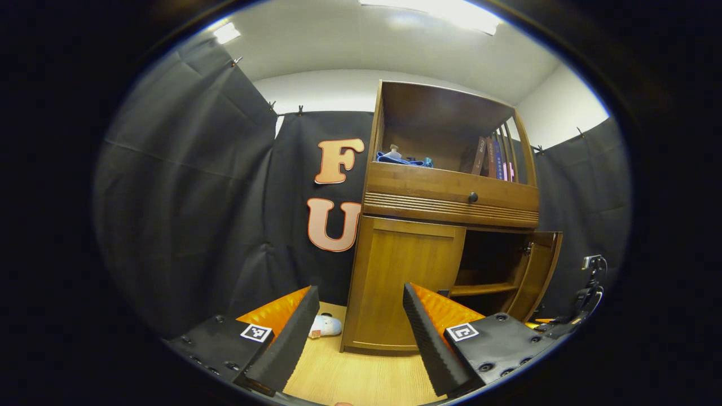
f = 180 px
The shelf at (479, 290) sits 41.1 cm from the camera.
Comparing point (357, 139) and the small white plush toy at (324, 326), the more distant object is point (357, 139).
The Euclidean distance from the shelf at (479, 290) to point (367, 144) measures 99.7 cm.
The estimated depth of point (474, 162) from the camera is 62.6 cm.
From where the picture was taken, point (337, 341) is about 53.7 cm away.
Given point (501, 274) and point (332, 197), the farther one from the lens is point (332, 197).
